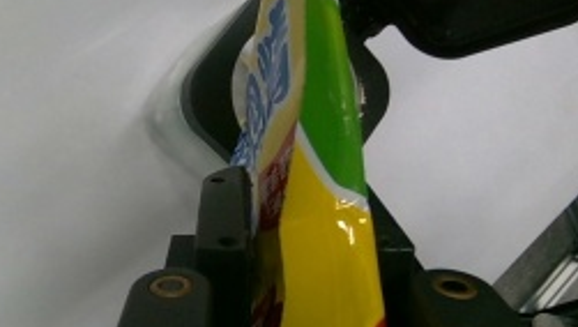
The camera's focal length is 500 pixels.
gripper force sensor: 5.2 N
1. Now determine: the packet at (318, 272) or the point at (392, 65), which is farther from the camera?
point at (392, 65)
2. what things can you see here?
there's a colourful packet held in a black gripper, with a black object behind it and a white surface.
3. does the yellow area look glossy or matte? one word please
glossy
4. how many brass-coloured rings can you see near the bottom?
there are two brass-coloured rings.
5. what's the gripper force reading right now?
the gripper force reads 5.2 N.
